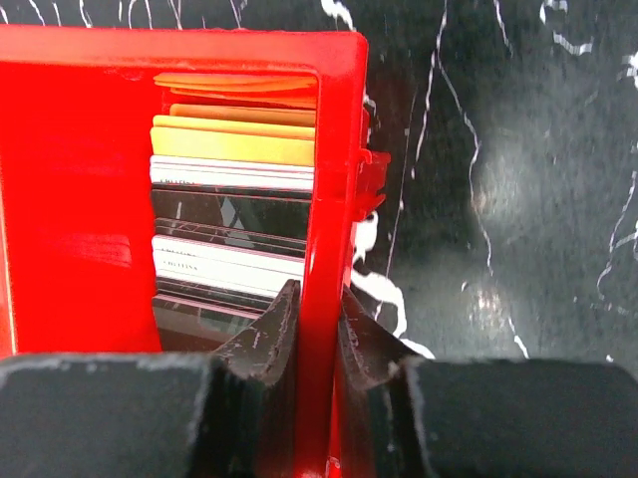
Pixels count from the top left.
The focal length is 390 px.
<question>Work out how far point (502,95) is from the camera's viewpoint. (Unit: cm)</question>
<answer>About 14.8 centimeters.</answer>
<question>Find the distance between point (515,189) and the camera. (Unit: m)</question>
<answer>Somewhere near 0.157 meters.</answer>
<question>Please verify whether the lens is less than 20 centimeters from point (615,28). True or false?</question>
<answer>true</answer>
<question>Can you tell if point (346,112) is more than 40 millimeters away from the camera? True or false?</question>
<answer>true</answer>
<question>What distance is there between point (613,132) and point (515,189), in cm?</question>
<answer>Straight line: 3.8 centimeters.</answer>
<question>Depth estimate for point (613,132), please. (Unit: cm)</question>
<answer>Roughly 14.2 centimeters.</answer>
